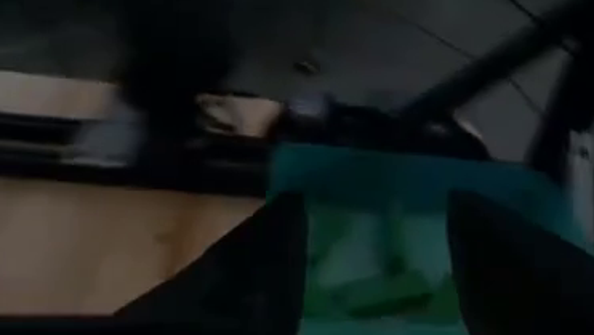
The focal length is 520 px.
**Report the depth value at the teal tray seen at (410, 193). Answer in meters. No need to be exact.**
0.47

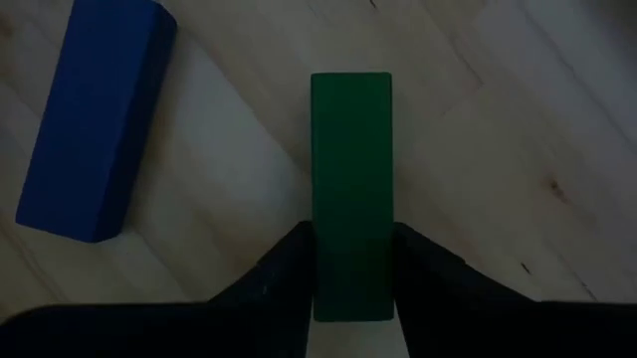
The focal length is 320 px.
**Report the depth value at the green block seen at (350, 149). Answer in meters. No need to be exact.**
0.09

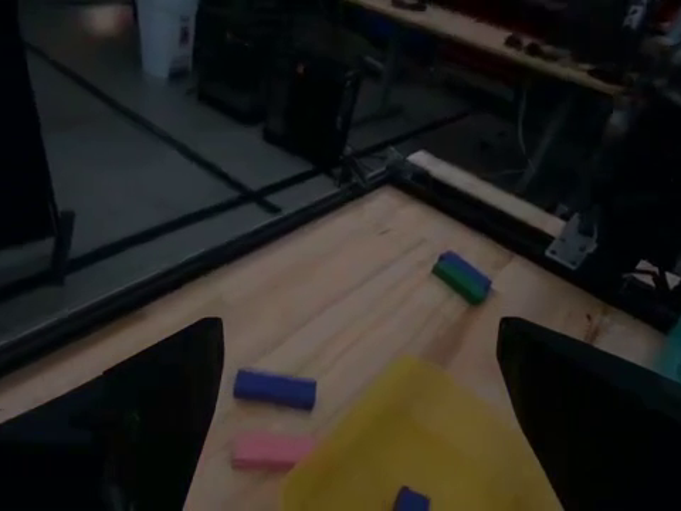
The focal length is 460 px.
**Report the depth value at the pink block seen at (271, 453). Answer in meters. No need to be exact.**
0.38

